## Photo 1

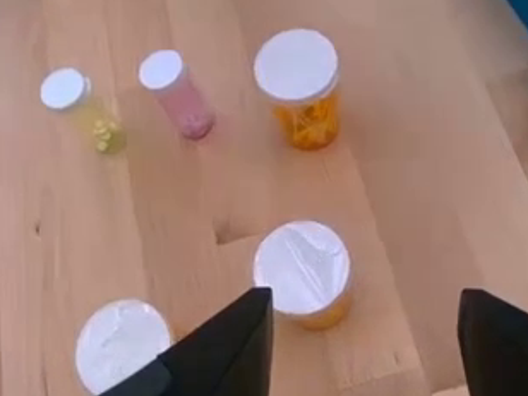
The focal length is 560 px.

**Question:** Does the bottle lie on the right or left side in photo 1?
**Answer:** left

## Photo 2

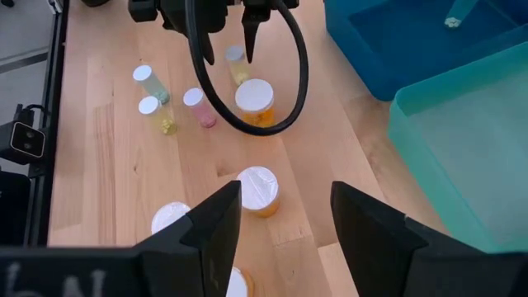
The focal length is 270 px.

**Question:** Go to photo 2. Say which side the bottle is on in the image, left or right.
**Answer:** left

